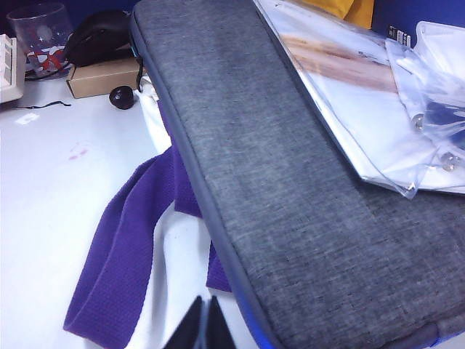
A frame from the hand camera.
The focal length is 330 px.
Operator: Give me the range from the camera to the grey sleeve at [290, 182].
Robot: approx. 0.18 m
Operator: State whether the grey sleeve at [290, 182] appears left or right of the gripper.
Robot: right
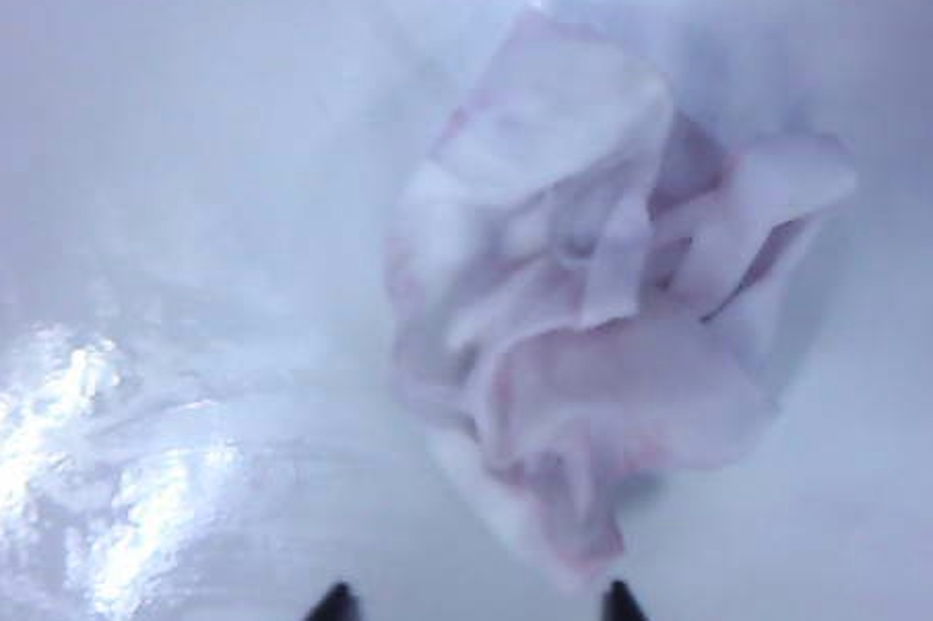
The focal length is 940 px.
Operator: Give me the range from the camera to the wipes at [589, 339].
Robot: approx. 0.19 m
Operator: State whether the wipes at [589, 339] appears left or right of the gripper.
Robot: right
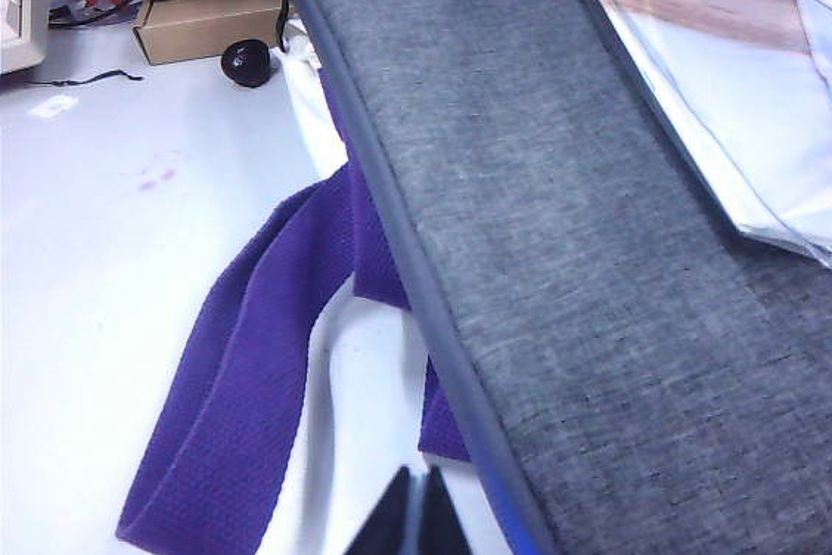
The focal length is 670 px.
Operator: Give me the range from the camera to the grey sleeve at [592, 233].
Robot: approx. 0.18 m
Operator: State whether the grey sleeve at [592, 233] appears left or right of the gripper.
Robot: right
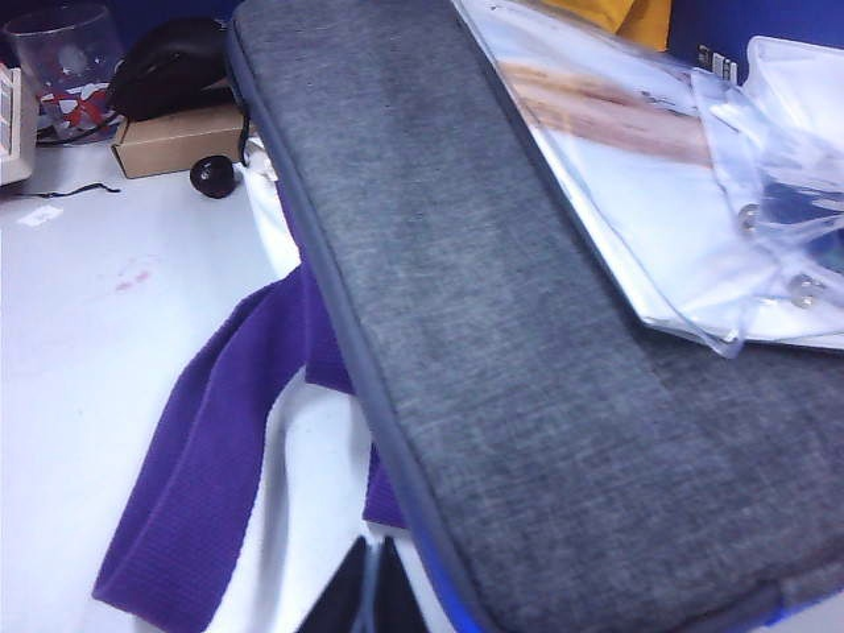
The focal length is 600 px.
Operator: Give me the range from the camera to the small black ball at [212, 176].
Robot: approx. 0.41 m
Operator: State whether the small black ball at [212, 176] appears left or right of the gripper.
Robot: left
